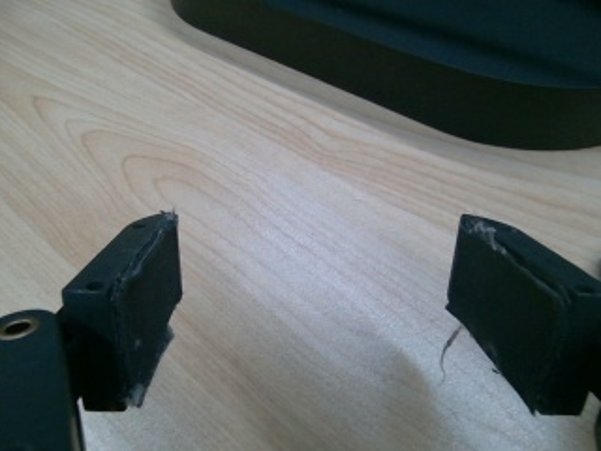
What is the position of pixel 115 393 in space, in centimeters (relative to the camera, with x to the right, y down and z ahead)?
(-3.2, 2.9, 6.8)

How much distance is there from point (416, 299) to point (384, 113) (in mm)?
92

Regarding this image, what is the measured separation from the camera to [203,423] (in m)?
0.111

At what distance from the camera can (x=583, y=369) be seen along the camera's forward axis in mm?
70

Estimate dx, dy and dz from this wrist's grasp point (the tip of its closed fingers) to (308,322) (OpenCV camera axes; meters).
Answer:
(-0.001, 0.024, 0.016)

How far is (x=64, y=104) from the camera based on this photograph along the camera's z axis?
0.653ft

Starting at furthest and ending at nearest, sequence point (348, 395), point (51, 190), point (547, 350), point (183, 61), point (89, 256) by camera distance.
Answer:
point (183, 61) → point (51, 190) → point (89, 256) → point (348, 395) → point (547, 350)

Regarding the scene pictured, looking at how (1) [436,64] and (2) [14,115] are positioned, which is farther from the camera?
(2) [14,115]

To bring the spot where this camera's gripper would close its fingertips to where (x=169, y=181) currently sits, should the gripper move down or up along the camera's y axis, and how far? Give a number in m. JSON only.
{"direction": "up", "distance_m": 0.025}

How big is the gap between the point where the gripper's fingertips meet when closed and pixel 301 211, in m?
0.043

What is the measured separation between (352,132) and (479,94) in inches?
2.02

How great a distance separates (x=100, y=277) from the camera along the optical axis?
68 mm

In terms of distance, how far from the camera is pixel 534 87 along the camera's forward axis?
148 mm

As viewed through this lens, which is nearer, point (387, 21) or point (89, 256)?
point (89, 256)

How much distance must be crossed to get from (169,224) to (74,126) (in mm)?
134

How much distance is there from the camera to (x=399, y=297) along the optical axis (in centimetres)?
13.3

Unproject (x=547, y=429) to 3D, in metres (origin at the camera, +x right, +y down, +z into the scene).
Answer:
(0.064, 0.053, 0.109)

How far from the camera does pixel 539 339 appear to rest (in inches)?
2.84

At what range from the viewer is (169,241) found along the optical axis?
8.9cm

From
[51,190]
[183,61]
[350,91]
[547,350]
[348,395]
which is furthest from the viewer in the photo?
[183,61]

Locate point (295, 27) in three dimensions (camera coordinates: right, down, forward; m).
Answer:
(-0.002, -0.092, 0.189)

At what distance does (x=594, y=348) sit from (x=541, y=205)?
0.321 feet

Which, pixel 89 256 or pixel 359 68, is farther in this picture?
pixel 359 68

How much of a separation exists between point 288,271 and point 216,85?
0.114 metres

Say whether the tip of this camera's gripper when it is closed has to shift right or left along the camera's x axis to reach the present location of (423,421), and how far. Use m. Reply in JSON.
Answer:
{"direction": "right", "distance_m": 0.030}

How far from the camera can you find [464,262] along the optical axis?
0.093m

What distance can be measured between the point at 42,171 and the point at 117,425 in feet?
0.382
